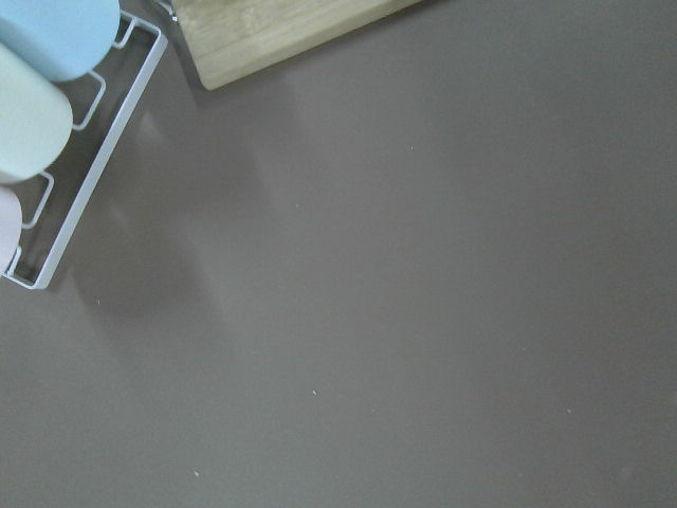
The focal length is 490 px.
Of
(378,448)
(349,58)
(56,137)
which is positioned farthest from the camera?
(349,58)

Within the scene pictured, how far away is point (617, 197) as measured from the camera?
370 millimetres

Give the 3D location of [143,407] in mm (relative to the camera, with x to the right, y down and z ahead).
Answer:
(-153, 118, 385)

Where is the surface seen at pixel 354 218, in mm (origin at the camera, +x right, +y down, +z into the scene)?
(12, -30, 384)

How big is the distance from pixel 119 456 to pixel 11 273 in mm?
172

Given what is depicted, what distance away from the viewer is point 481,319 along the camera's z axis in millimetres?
370

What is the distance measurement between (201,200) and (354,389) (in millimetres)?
192

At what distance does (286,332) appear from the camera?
1.249ft

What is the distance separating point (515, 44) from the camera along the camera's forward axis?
0.39 meters

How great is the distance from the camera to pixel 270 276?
15.17 inches

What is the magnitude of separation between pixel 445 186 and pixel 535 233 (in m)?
0.08

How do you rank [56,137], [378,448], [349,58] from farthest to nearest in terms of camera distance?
[349,58], [378,448], [56,137]

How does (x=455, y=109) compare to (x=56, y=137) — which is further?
(x=455, y=109)

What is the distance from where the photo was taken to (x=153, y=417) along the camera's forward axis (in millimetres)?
383

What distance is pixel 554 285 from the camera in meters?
0.37

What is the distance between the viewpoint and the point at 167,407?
38.3cm

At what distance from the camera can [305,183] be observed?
0.39 metres

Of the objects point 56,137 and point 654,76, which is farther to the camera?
point 654,76

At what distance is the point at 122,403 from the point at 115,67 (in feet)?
0.90

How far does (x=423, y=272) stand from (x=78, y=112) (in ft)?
1.02

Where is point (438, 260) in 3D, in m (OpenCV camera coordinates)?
(0.076, 0.003, 0.376)

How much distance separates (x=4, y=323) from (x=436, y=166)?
370 mm
